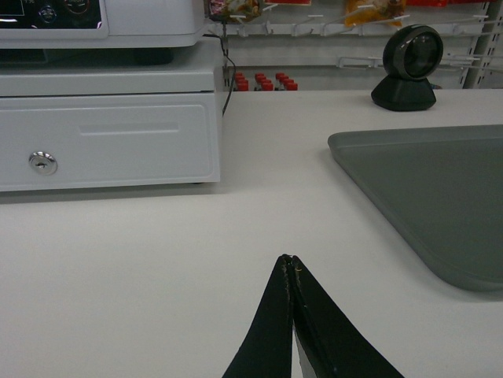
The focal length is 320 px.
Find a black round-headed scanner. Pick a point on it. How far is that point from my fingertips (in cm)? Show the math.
Where the fingertips would meet: pixel (286, 266), depth ≈ 10.0 cm
Black round-headed scanner: pixel (414, 50), depth ≈ 54.3 cm
Forward = object depth - fingertip depth = 54.3 - 10.0 = 44.3 cm
Right of the fingertips ≈ 25.7 cm
Down from the fingertips ≈ -26.8 cm
Straight-line distance = sqrt(forward^2 + right^2 + down^2) = sqrt(44.3^2 + 25.7^2 + (-26.8)^2) = 57.8 cm
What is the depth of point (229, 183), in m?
0.326
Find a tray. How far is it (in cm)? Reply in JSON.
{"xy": [454, 231], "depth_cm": 25.3}
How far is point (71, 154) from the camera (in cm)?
26.9
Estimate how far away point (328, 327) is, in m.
0.069
